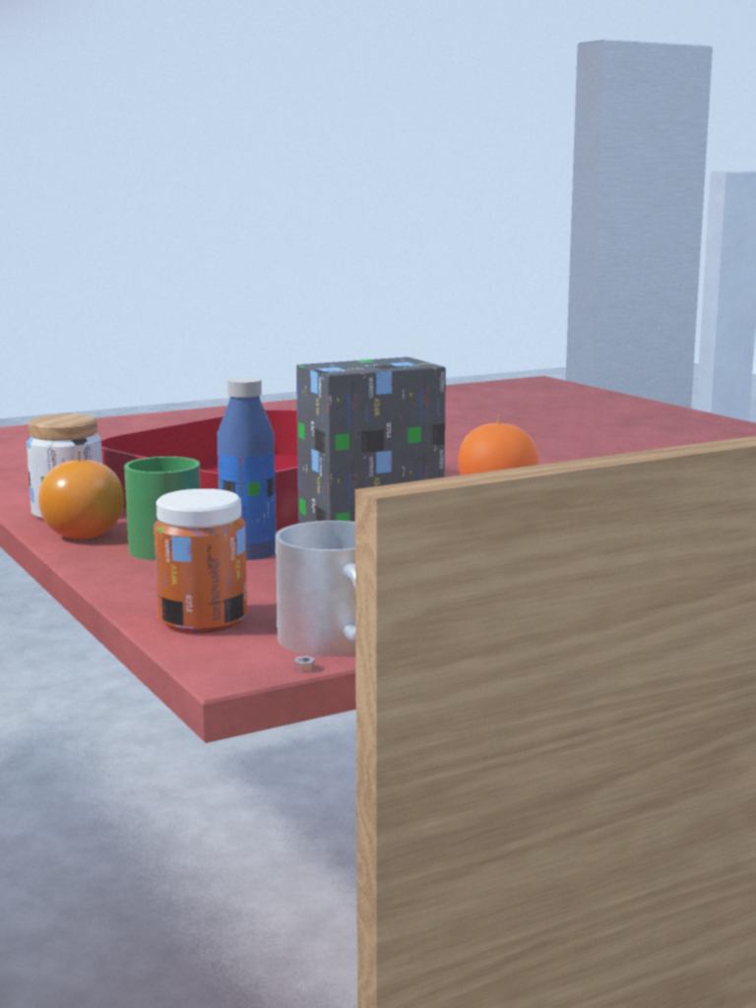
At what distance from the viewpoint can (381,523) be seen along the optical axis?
603mm

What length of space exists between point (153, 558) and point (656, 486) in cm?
59.4

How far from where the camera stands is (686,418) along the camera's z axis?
1.814 metres

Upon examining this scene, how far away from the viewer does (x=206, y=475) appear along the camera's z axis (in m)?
1.249

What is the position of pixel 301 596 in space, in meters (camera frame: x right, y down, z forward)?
(-0.054, 0.065, 0.932)

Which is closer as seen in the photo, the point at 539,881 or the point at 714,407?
the point at 539,881

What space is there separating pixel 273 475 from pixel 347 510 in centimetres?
11.8

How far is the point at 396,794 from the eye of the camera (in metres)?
0.641

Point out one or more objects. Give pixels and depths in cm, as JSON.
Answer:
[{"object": "jar", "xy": [200, 560], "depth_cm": 96.4}, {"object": "nut", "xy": [304, 663], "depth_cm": 90.7}]

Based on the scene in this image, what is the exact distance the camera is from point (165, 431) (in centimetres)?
146.3

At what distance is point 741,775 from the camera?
76.3 centimetres

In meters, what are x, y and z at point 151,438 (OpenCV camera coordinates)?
(-0.248, -0.072, 1.449)

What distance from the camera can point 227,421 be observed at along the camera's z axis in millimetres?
1146

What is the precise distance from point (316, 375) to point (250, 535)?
175 millimetres

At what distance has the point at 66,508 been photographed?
1194 mm

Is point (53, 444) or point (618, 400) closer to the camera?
point (53, 444)

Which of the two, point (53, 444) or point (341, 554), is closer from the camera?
point (341, 554)

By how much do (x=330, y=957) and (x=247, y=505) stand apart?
2.862 ft
